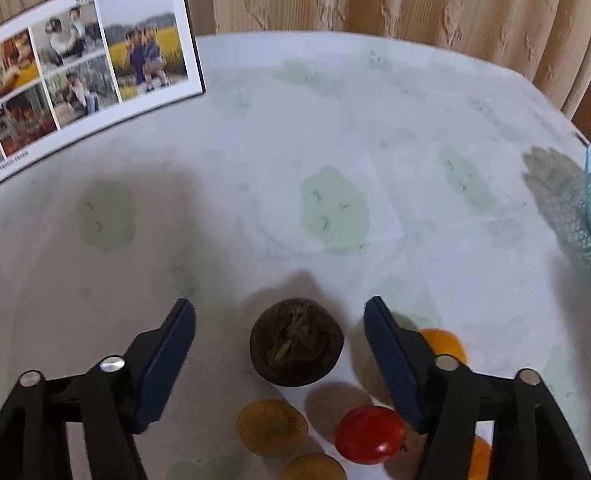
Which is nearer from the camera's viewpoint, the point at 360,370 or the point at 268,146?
the point at 360,370

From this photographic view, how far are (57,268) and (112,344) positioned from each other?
0.227 ft

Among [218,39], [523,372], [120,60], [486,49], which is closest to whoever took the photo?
[523,372]

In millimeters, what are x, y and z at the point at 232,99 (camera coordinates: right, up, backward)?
(-58, 131, -261)

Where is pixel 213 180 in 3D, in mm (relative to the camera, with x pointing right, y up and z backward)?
(-55, 40, -201)

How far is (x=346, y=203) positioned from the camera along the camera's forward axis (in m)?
0.20

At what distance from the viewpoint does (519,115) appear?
1.023 feet

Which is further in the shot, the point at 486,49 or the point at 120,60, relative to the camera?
the point at 486,49

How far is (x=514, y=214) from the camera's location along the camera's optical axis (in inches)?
8.06

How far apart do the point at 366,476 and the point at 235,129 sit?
0.816 ft

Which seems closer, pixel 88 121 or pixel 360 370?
pixel 360 370

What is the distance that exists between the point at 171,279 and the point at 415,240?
0.482ft

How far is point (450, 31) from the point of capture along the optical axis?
0.48 metres

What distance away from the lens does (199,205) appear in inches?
7.41

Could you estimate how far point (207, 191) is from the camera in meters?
0.20

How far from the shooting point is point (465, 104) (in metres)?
0.30

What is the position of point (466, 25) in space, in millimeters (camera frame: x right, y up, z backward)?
(456, 545, -559)

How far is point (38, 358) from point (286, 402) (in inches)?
5.56

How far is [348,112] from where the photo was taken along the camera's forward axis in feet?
0.85

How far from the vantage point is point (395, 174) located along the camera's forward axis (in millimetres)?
216

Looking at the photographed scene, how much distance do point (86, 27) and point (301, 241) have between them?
0.844ft

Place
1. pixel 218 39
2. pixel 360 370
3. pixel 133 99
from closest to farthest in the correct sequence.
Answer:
1. pixel 360 370
2. pixel 133 99
3. pixel 218 39

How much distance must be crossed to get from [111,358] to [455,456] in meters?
0.09
